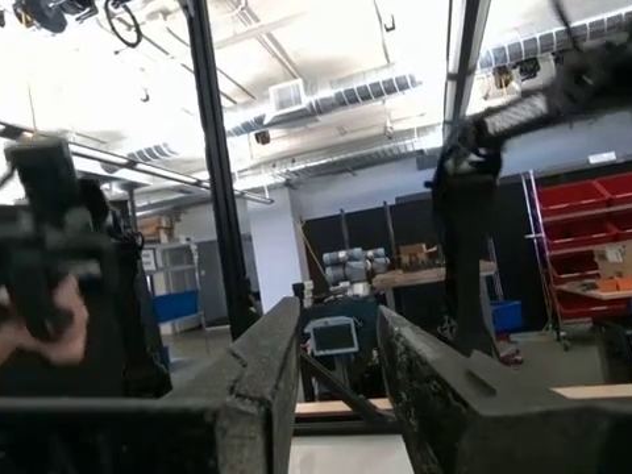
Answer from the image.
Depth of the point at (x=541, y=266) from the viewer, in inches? Roughly 132.1 inches from the viewpoint.
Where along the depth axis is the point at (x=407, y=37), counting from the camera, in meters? Close to 3.258 meters.
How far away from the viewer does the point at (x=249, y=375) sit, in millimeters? 65 millimeters, roughly.
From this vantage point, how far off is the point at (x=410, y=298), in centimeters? Maybe 287.4 centimeters.
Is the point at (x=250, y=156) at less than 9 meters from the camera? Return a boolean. True
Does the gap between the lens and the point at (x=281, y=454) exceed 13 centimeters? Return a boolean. False
